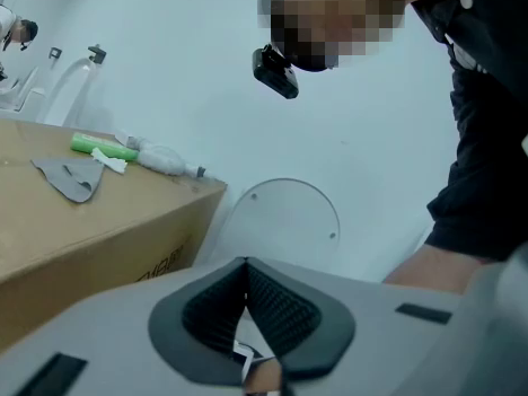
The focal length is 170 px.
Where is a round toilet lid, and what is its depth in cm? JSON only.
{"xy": [282, 221], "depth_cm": 48.9}
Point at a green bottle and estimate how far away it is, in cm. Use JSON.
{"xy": [100, 148], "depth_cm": 42.3}
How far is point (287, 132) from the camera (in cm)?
69.5
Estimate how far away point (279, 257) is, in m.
0.485
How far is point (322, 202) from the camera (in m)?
0.467
